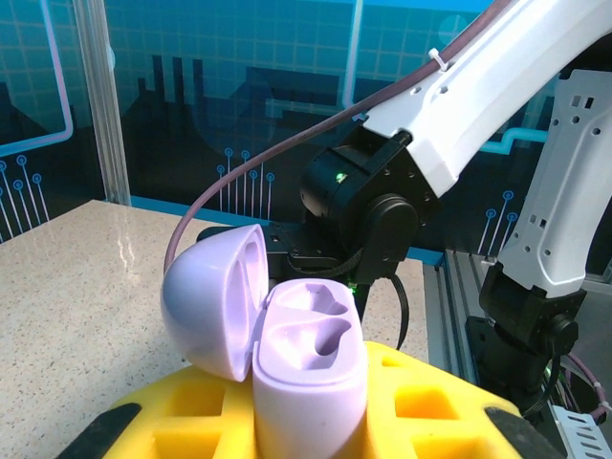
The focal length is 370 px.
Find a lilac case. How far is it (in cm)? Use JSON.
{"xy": [298, 332], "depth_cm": 7.3}
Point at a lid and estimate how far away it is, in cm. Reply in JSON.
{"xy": [215, 282], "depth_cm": 6.4}
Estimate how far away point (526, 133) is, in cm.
61.4
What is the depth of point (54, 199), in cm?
71.3
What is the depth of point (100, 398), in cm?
38.0
